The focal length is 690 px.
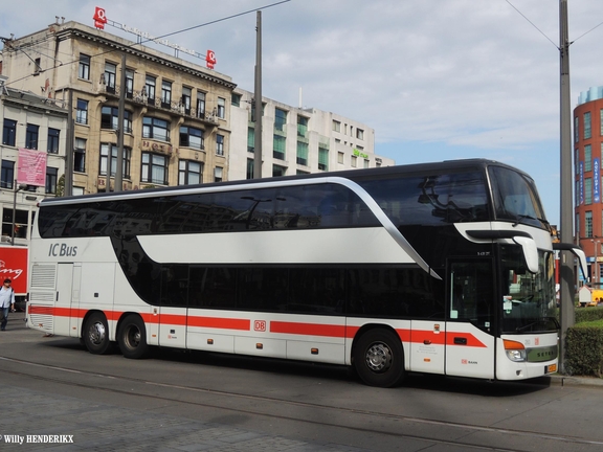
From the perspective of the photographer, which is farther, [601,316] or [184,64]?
[184,64]

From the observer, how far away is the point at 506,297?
12349 millimetres

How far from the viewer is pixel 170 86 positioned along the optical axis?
58827 mm

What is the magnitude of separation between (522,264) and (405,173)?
110 inches

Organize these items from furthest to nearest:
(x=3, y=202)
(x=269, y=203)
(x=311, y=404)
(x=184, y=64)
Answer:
(x=184, y=64) > (x=3, y=202) > (x=269, y=203) > (x=311, y=404)

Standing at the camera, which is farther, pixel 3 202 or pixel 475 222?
pixel 3 202

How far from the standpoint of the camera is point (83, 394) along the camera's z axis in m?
11.7

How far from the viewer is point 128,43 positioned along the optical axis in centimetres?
5423

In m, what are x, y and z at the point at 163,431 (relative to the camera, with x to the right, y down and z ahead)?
(-1.71, 2.55, 8.60)

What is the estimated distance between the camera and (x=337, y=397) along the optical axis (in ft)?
40.8

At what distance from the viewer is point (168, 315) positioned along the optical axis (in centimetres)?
1717

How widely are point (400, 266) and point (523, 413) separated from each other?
11.9 ft

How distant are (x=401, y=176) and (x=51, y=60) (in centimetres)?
4505

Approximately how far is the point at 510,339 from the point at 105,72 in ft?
155

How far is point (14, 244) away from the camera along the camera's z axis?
46565 millimetres

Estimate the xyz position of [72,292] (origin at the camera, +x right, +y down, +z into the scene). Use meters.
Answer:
(-6.41, 1.86, 19.41)

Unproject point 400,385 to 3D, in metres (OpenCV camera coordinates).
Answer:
(1.99, 3.20, 13.92)

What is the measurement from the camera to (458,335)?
12.6m

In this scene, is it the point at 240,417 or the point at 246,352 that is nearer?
the point at 240,417

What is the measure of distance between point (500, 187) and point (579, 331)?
4084mm

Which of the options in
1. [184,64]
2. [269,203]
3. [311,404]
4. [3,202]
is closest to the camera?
[311,404]

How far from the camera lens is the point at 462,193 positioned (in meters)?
12.7

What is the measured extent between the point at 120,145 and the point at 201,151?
3258 cm
